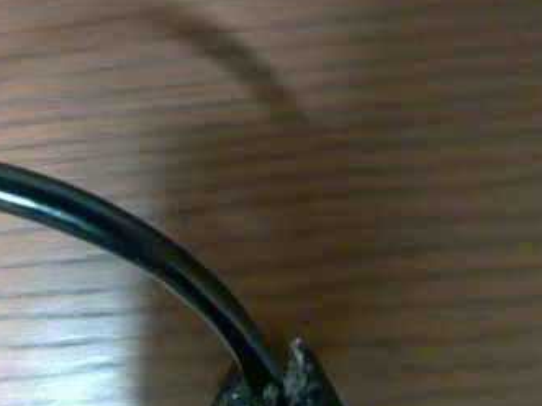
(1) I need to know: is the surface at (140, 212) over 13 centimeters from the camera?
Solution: No.
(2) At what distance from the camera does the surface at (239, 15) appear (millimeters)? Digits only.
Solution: 94
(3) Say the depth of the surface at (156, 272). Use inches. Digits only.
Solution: 3.4
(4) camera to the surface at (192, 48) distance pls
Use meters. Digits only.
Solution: 0.094
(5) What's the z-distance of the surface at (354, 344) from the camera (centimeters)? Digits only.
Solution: 9.6
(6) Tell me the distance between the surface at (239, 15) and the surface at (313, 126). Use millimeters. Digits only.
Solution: 23
